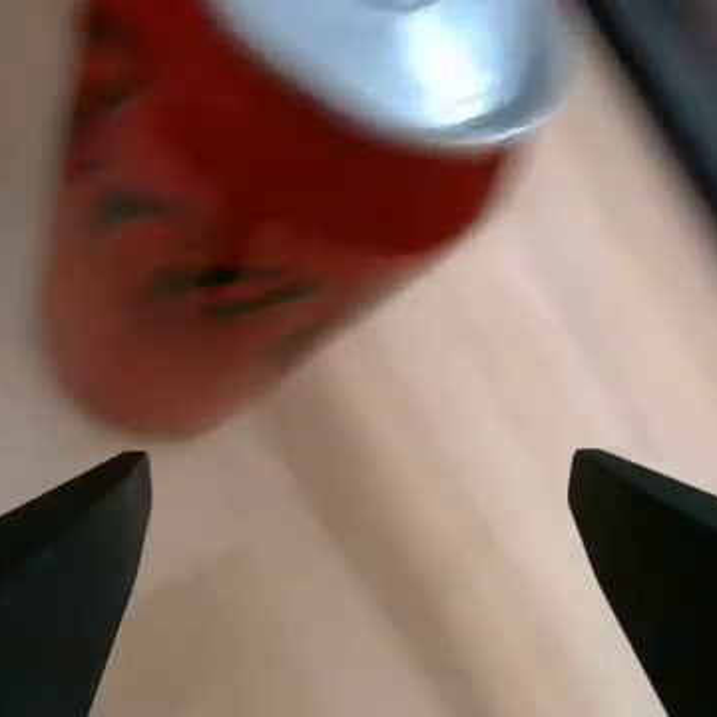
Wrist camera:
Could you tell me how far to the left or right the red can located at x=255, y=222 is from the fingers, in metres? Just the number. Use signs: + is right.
-0.018
